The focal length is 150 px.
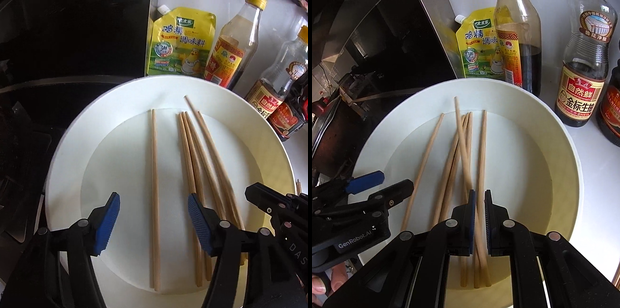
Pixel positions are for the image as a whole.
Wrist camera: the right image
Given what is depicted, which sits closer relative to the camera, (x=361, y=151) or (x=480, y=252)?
(x=480, y=252)

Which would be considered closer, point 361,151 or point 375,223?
point 375,223

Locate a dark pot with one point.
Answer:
(329, 141)

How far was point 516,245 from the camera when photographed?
0.06 m

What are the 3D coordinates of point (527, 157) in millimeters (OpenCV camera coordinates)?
(74, 4, 165)

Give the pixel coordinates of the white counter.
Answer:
(609, 178)

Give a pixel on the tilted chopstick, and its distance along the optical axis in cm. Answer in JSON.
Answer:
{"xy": [460, 132], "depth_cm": 20.3}

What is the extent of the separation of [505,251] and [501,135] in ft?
0.50

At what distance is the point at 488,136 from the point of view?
0.20 m

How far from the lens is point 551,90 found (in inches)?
9.22

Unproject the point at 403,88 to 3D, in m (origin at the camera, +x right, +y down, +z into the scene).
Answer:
(-0.200, -0.206, 0.399)

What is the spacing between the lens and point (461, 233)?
0.07 meters

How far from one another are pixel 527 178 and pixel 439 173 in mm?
114

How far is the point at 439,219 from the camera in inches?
6.27

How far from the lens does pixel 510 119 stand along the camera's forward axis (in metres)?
0.19

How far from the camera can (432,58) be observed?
0.26m

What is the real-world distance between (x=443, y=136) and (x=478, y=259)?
0.17 m

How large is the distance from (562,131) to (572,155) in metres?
0.03

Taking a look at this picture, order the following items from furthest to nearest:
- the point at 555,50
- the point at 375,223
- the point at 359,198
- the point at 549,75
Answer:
the point at 549,75, the point at 555,50, the point at 359,198, the point at 375,223

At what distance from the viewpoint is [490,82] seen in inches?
6.71
